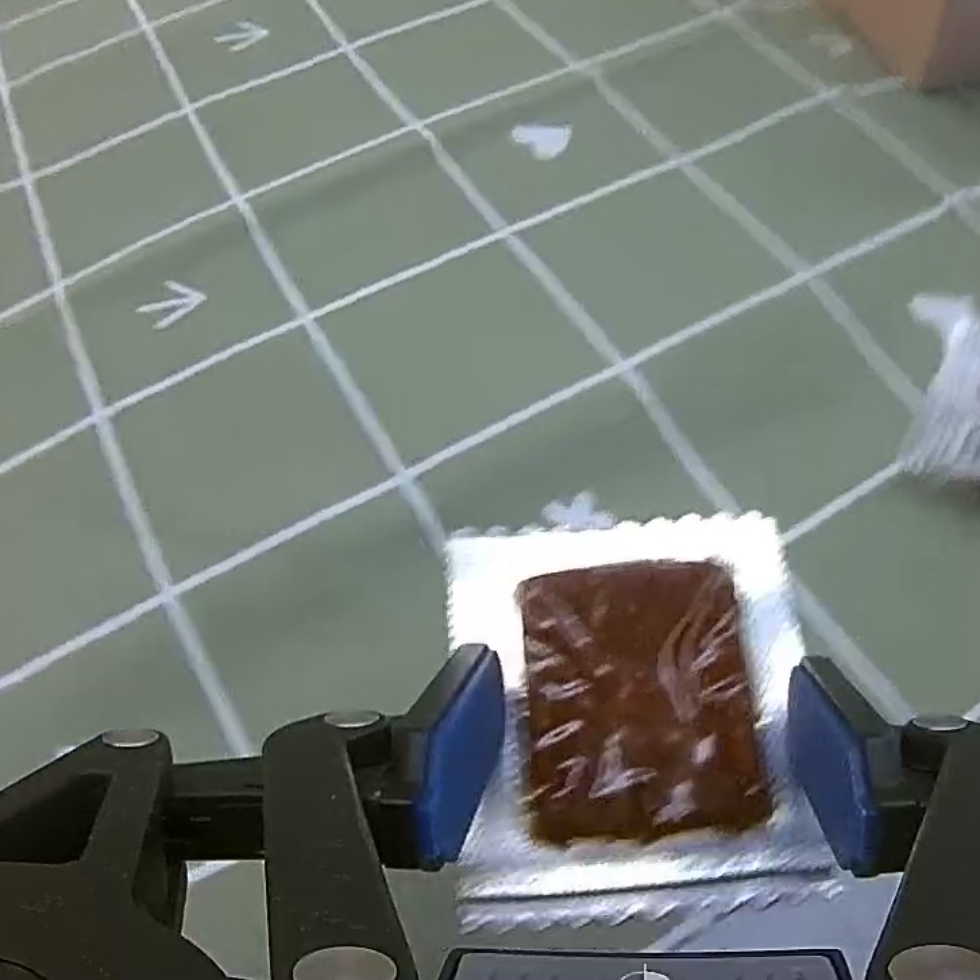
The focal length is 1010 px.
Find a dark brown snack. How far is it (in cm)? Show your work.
Position in the image: (640, 716)
Edge pixels: (525, 715), (750, 688)
Size in the image = √((750 − 525)² + (715 − 688)²) = 227 px
Actual size ≈ 3.6 cm
Depth = focal length × actual size / size in the image = 1010 × 3.6 / 227 = 16.0 cm
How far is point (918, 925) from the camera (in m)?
0.066
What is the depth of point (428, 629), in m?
0.174
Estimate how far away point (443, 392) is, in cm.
20.3
